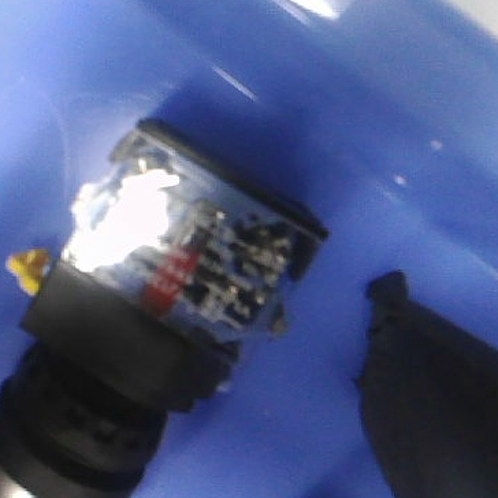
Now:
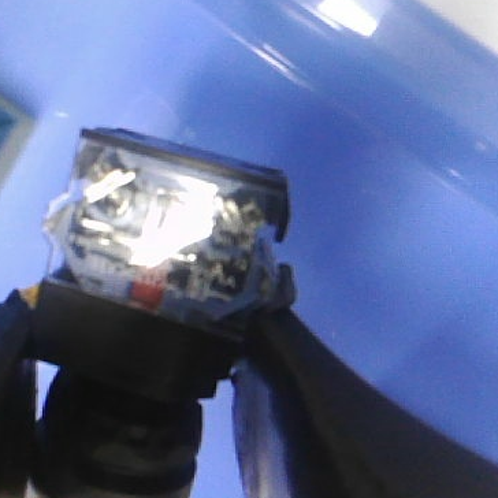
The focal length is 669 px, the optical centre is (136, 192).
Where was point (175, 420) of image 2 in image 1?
on the gripper
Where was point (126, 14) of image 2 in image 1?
out of view
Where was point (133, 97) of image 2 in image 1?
[10, 86]
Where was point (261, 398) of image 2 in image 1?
on the gripper
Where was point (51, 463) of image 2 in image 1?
on the gripper
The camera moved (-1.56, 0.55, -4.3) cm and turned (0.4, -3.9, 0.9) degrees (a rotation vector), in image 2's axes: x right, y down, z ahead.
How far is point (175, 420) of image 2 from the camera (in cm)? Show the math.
In image 1: it moves with the camera, so can't triangulate
Estimated depth ≈ 10.9 cm
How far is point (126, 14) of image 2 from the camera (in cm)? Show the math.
In image 1: out of view, so can't triangulate
Estimated depth ≈ 17.7 cm
